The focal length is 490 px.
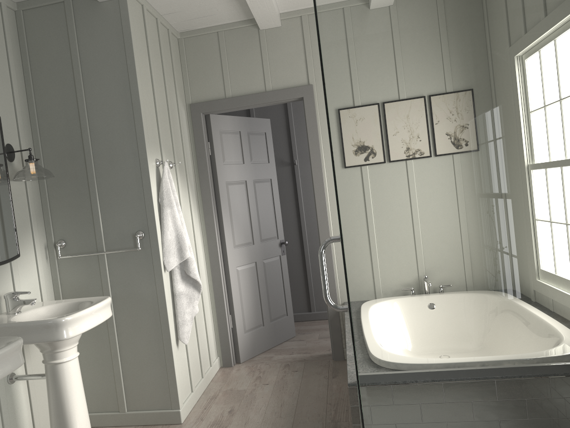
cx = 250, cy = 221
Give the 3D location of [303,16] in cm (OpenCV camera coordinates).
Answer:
(41, -159, 383)

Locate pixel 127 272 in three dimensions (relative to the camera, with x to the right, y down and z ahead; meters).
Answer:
(-0.78, 0.32, 3.13)

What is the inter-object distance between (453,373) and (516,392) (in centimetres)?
13

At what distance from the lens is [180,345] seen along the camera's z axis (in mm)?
3275

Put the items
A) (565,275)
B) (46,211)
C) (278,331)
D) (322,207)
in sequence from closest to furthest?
(565,275)
(46,211)
(322,207)
(278,331)

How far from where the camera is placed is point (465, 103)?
38.9 inches

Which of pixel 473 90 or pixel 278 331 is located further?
pixel 278 331

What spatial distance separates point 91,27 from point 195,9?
2.80 feet

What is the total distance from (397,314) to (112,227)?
2416 millimetres

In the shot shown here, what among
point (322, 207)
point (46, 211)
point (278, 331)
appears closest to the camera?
point (46, 211)

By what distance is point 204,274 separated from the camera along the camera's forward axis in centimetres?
402

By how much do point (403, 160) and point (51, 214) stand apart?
8.92ft

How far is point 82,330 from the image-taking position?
2.49 metres

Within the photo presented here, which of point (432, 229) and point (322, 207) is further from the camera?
point (322, 207)

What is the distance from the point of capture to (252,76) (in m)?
3.94

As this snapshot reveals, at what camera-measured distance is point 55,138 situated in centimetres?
316

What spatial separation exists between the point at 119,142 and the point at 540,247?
259 cm

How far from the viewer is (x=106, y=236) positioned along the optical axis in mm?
3144

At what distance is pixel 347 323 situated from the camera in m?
3.29

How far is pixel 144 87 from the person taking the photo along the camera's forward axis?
10.4 ft

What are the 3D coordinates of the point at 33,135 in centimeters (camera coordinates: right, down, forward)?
(-140, -56, 318)

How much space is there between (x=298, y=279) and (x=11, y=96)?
131 inches

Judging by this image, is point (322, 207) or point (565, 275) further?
point (322, 207)
